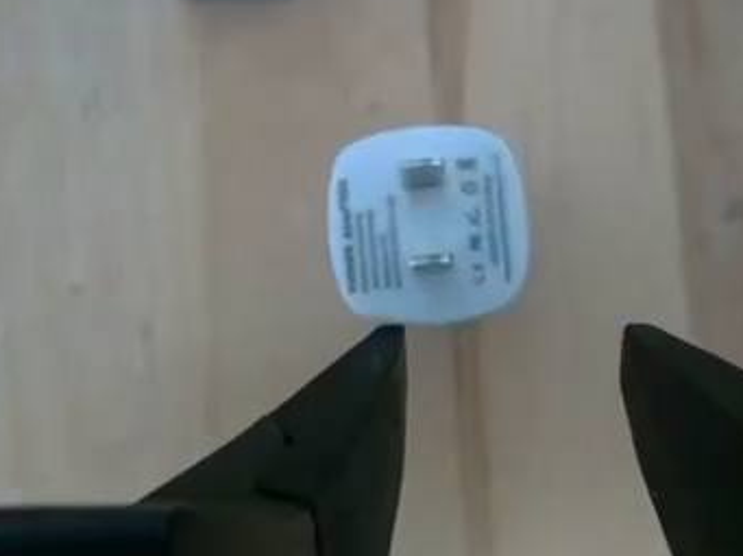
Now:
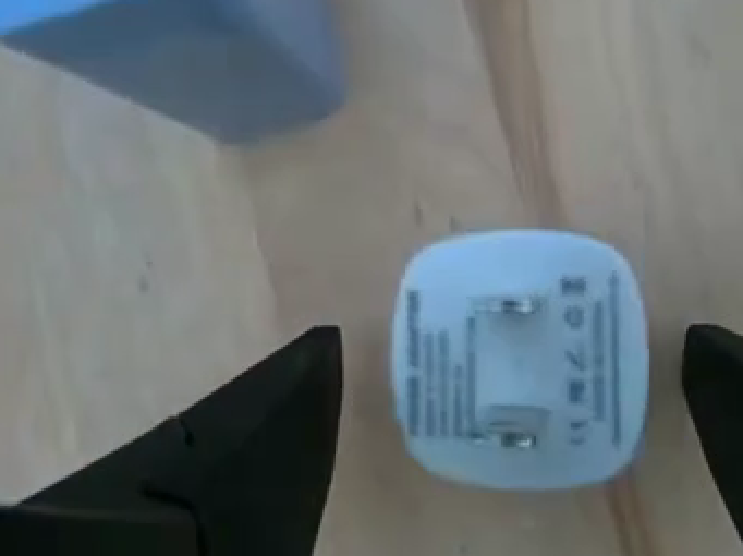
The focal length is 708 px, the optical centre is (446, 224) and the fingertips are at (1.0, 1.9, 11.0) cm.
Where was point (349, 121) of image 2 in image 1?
[304, 7]
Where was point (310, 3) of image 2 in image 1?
out of view
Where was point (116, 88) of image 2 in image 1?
out of view
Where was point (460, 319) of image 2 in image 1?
[383, 198]
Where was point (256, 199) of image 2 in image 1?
[203, 58]
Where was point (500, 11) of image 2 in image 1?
out of view
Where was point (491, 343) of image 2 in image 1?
[407, 212]
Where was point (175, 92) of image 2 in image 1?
out of view
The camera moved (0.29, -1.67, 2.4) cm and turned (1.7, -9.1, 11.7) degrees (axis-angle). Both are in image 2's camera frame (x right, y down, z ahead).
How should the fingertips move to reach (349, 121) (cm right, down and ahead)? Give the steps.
In image 1: (304, 7)
Lens distortion: small
Corrected for the turn = (304, 7) rotated by (-1.7, 9.1, -11.7) degrees = (381, 55)
Disparity in y = 55 - 121 = -66 px
Pixels from centre = 55 - 224 = -169 px
Depth = (focal length · move down - pixels from centre · move ahead) / disparity = (708 · (-1.67) - (-169) · 2.4) / (-66) = (-1182.36 - (-405.6)) / (-66) = -776.76 / (-66) = 11.8 cm
Right of the camera = (x - centre x) · depth / focal length = (349 - 446) · 11.8 / 708 = -1.6 cm
Down from the camera = (y - centre y) · depth / focal length = (121 - 224) · 11.8 / 708 = -1.7 cm
From the fingertips = (right, down, depth) - fingertips = (-1.6, -1.7, 11.8) - (1.0, 1.9, 11.0) = (-2.6, -3.6, 0.8) cm
Would closing now pinch that exact spot? no
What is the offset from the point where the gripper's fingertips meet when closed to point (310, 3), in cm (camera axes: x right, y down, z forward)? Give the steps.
In image 1: out of view, so can't triangulate
Depth by eye ≈ 11.4 cm
Right of the camera = (x - centre x) · depth / focal length = (310 - 446) · 11.4 / 708 = -2.2 cm
Down from the camera = (y - centre y) · depth / focal length = (3 - 224) · 11.4 / 708 = -3.6 cm
From the fingertips = (right, down, depth) - fingertips = (-2.2, -3.6, 11.4) - (1.0, 1.9, 11.0) = (-3.2, -5.5, 0.4) cm
Would closing now pinch that exact spot? no
